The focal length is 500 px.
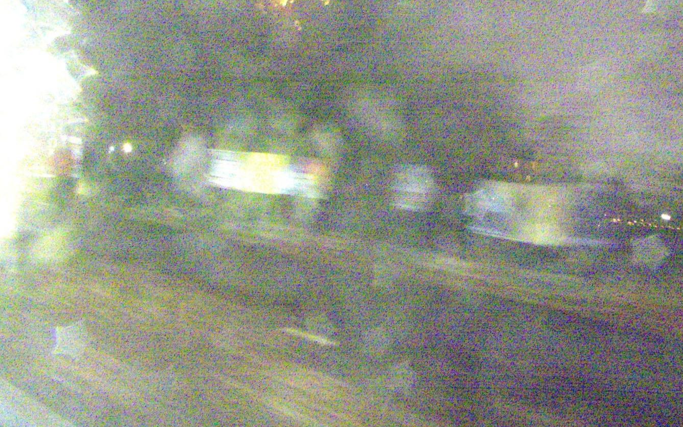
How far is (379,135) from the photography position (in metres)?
3.19

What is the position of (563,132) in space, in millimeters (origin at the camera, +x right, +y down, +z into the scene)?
(3632, -1270, 7989)

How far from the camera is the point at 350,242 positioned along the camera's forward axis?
9.64 m

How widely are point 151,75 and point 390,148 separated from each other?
10.5 meters

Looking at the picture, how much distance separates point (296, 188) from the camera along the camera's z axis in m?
10.5

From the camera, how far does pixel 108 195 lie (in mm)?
14547

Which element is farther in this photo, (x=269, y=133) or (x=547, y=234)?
(x=269, y=133)

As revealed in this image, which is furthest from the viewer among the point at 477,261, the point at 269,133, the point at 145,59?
the point at 145,59

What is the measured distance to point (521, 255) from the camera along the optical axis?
7681 mm

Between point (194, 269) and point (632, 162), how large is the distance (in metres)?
6.78

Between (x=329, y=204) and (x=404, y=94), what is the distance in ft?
24.6

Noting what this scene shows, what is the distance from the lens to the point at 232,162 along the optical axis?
1183cm

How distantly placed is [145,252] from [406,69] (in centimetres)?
670

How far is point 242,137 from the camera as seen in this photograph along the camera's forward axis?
12.6m

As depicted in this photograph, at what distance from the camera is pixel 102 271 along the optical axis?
22.8ft

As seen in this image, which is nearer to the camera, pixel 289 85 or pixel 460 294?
pixel 460 294

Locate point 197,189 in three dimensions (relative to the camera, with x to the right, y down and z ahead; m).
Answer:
(-3.42, -0.57, 12.46)

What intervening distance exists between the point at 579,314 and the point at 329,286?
348 centimetres

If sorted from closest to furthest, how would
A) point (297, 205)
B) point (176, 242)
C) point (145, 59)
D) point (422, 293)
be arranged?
point (422, 293) < point (176, 242) < point (297, 205) < point (145, 59)

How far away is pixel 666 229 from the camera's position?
267 inches

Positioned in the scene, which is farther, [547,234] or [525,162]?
[525,162]

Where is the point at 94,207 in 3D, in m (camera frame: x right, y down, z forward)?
(-6.62, -0.16, 14.30)

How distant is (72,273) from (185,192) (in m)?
6.18
